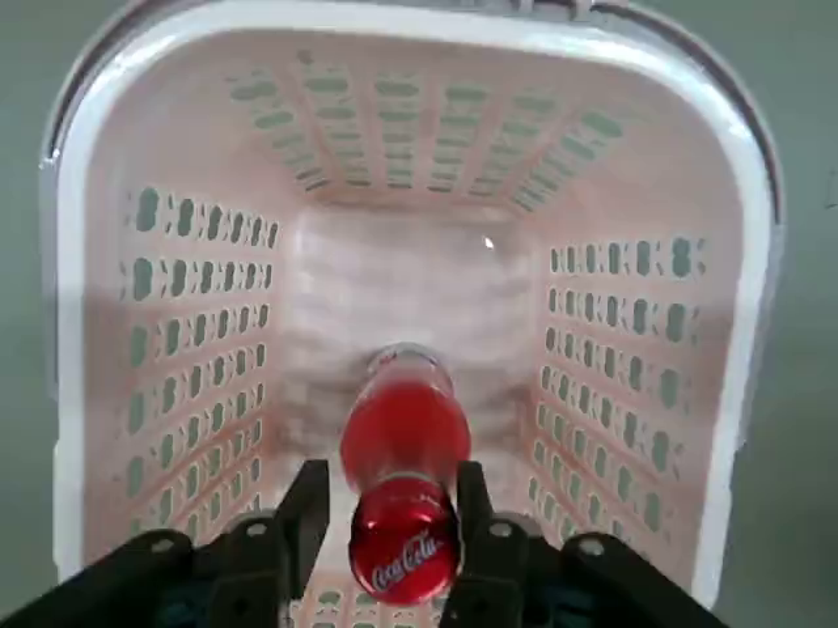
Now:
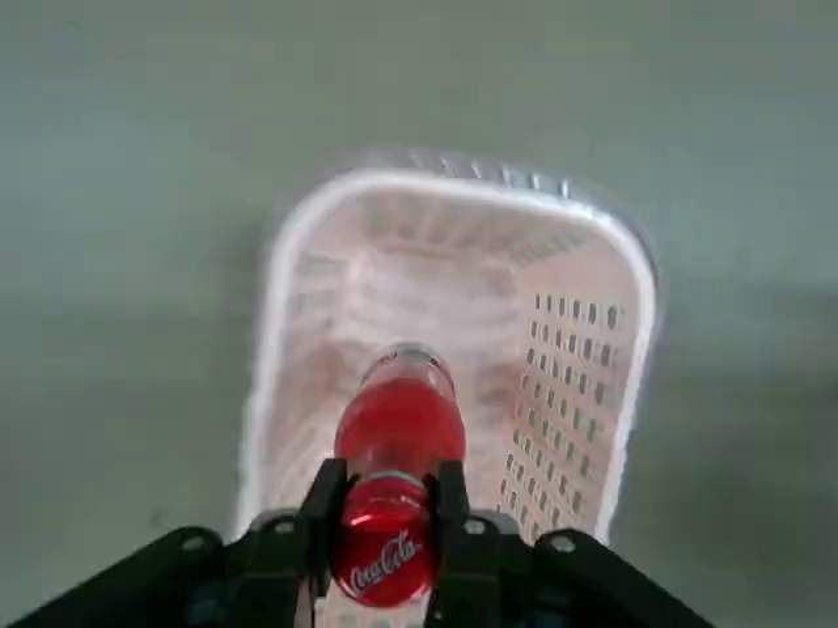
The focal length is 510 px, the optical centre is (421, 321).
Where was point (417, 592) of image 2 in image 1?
moved
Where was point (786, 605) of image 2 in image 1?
out of view
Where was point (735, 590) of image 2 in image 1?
out of view
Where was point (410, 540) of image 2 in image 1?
moved
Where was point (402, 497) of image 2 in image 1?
moved
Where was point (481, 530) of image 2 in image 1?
on the gripper
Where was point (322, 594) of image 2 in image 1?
on the gripper
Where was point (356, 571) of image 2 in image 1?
moved
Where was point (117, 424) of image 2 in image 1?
out of view
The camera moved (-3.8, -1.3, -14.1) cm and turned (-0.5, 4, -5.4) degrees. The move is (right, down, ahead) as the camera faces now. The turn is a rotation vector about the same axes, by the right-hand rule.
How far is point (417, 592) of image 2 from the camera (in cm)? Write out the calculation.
In image 1: it moved, so can't triangulate
Estimated depth ≈ 12.0 cm
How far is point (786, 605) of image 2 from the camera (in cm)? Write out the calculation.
In image 1: out of view, so can't triangulate
Estimated depth ≈ 49.4 cm
